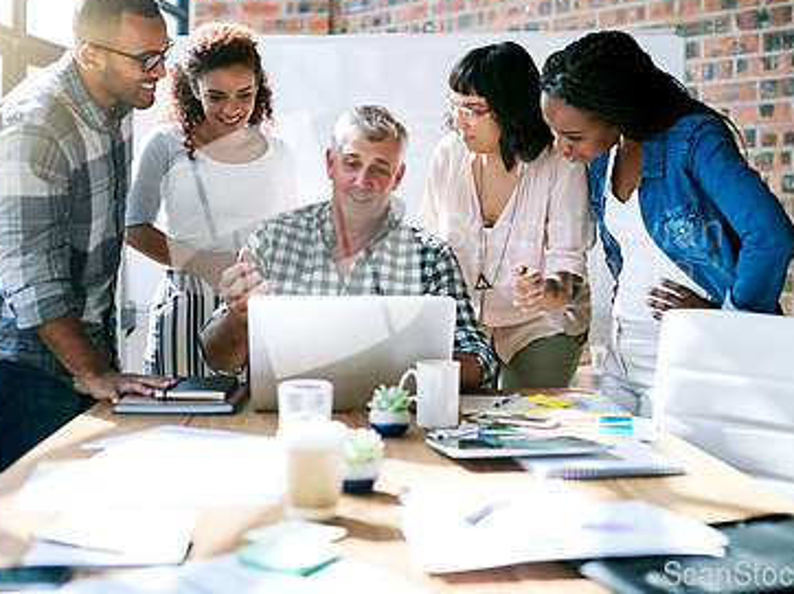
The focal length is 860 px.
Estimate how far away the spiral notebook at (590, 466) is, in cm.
120.5
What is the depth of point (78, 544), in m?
0.893
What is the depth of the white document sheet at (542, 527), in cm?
93.3
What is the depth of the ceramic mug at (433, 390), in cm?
145.2
